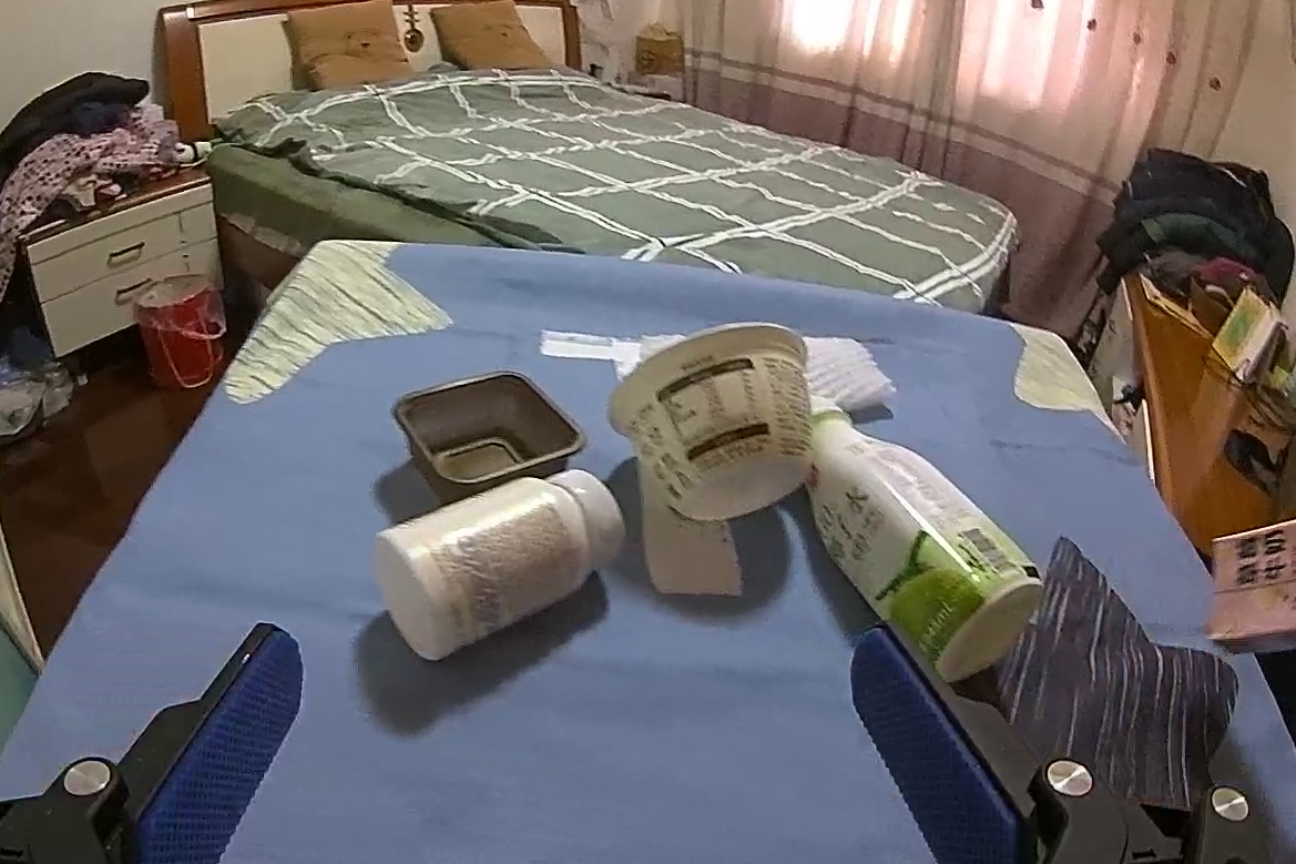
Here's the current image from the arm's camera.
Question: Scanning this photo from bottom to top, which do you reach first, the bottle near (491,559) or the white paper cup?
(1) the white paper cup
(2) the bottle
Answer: (2)

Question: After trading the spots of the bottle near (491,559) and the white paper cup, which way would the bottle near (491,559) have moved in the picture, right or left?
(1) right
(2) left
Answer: (1)

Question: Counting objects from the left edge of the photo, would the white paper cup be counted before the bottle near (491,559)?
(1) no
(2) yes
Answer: (1)

